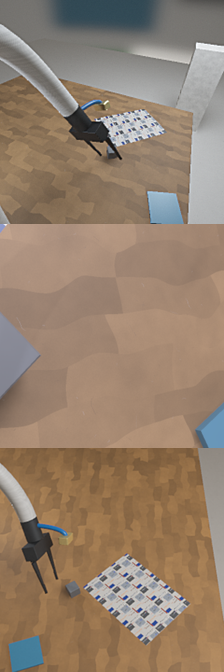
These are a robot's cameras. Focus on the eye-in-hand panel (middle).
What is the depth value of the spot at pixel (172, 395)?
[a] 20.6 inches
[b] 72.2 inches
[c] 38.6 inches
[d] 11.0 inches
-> d
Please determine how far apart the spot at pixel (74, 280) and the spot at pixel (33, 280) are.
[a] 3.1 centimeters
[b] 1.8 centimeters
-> a
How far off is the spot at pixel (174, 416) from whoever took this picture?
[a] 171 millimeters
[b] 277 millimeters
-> b
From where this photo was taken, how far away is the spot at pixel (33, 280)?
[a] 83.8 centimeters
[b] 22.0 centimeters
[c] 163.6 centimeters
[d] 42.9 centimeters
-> b
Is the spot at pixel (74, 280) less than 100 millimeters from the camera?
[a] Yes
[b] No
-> b
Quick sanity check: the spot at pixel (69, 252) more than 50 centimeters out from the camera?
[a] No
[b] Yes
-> a
